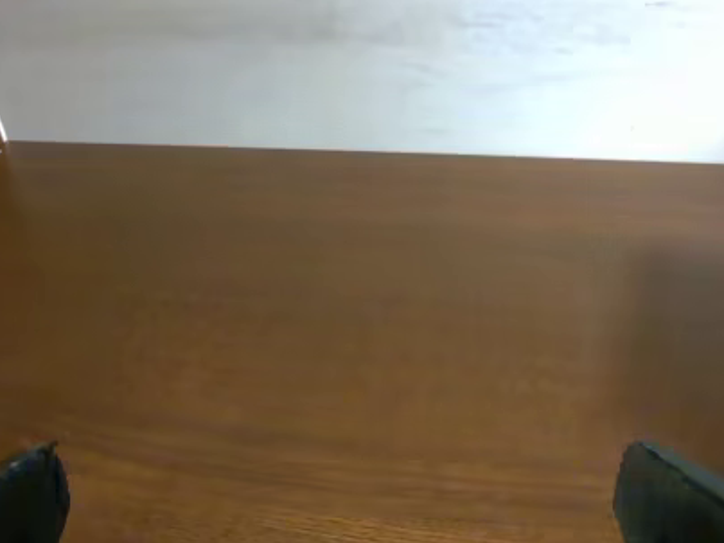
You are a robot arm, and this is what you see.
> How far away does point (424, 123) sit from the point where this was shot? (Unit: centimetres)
60.3 cm.
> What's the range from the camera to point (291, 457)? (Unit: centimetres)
30.3 cm.
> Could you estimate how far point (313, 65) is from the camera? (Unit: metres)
0.588 m.
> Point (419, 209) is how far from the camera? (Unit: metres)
0.518 m.
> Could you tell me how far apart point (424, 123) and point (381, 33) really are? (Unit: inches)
3.9 in.
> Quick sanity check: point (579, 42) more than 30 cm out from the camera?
Yes.
